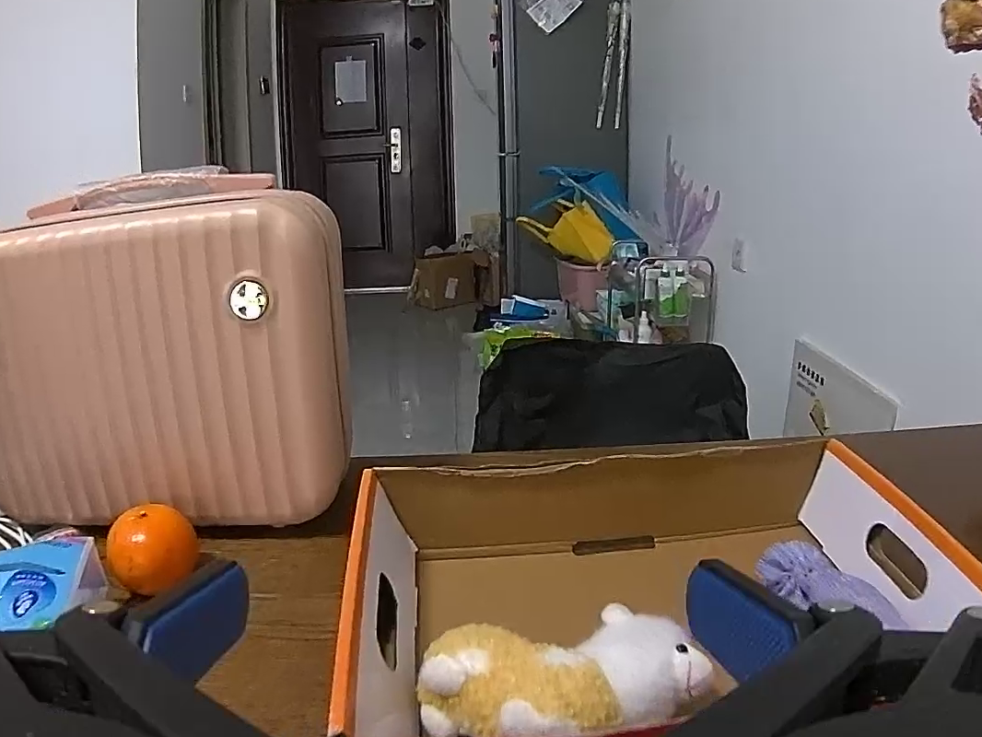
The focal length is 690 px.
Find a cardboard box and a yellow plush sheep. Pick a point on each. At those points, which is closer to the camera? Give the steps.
Cardboard box: pixel (446, 281), depth ≈ 417.8 cm
Yellow plush sheep: pixel (486, 684), depth ≈ 27.3 cm
Comparison: 27.3 < 417.8
Closer: yellow plush sheep
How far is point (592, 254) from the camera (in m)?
2.53
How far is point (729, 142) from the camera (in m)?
1.78
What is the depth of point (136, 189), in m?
0.45
